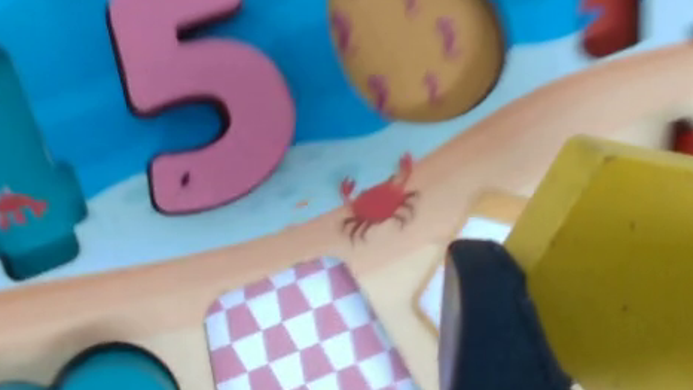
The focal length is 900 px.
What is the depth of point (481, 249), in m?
0.110
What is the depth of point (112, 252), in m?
0.147
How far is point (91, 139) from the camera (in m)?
0.148
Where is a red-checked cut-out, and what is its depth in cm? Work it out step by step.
Location: (320, 341)
Edges: (207, 344), (391, 344)
Size in the image = 391 − 207 = 184 px
True size ≈ 3.1 cm
Distance from the camera = focal length × true size / size in the image = 900 × 3.1 / 184 = 15.2 cm
